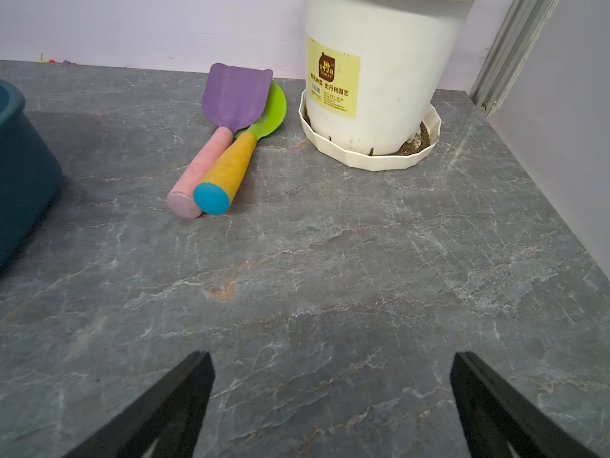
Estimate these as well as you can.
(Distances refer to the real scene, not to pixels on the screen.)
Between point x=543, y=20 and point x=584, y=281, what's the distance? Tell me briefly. It's about 0.310 m.
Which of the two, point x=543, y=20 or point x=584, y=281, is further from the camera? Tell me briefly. Probably point x=543, y=20.
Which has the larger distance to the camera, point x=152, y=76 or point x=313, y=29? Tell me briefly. The more distant is point x=152, y=76.
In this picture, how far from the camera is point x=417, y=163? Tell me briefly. About 0.269 m.
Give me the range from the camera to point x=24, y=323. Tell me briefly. I'd estimate 0.173 m.
